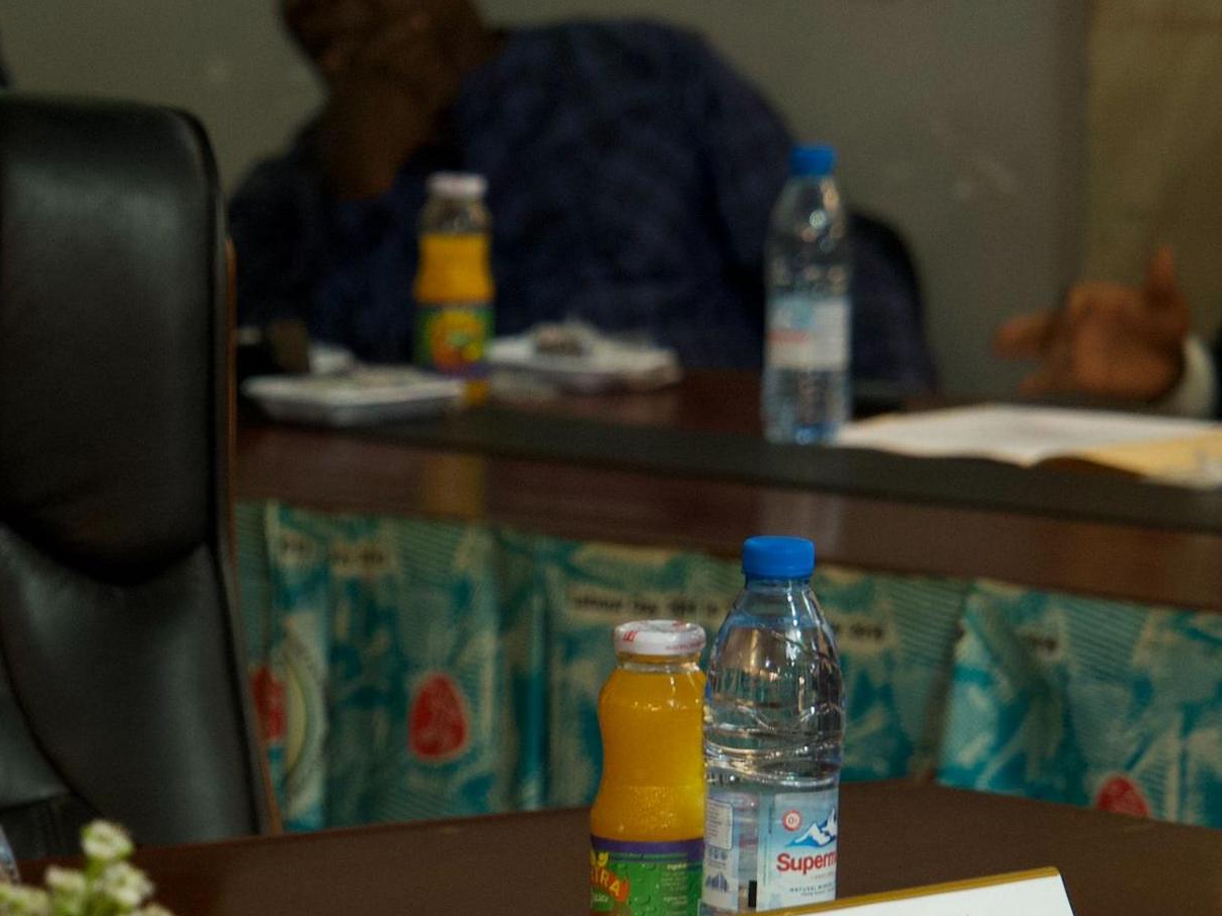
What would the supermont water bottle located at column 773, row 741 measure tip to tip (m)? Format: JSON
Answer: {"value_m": 0.19}
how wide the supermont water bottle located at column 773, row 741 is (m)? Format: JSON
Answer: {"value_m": 0.07}
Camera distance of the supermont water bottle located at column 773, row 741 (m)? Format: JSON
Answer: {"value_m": 2.43}
